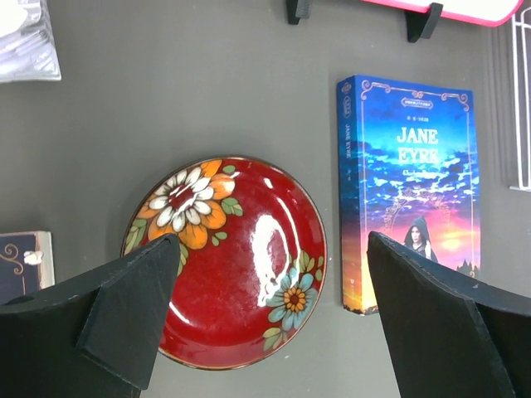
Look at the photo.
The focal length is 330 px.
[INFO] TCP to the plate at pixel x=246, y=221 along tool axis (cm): 7.1
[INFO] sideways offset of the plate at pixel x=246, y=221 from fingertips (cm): left by 2.1
